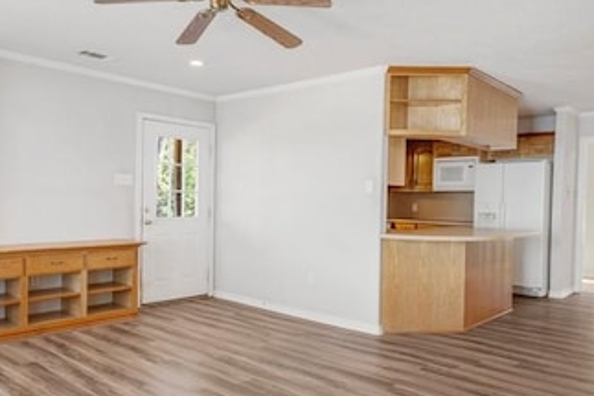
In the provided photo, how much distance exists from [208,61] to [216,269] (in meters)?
2.81

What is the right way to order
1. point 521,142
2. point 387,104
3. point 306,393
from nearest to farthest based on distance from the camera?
point 306,393, point 387,104, point 521,142

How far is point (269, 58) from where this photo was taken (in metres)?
4.76

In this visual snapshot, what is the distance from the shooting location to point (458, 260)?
498 centimetres

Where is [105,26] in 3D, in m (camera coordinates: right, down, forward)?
(-1.49, -1.33, 3.98)

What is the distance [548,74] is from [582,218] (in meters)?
3.16

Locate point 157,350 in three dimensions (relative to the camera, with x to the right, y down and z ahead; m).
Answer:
(-1.19, 1.30, 4.27)

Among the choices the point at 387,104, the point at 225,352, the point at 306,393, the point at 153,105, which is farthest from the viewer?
the point at 153,105

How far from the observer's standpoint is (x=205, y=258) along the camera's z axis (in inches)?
259

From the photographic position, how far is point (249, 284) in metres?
6.22

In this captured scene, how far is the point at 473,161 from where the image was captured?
768cm

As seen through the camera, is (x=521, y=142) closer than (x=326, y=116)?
No

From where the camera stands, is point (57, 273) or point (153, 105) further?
point (153, 105)

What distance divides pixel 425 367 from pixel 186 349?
78.5 inches

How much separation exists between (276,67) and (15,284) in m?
3.21

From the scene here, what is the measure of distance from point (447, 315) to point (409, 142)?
3801mm

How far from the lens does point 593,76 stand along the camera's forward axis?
5.27 m

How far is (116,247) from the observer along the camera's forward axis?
5.21 meters

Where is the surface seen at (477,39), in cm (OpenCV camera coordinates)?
(144, -126, 415)

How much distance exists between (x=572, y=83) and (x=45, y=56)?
5461 mm

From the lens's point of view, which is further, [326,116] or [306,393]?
[326,116]

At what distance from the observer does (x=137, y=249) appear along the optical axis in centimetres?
544

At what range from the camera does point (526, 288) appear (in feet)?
23.9
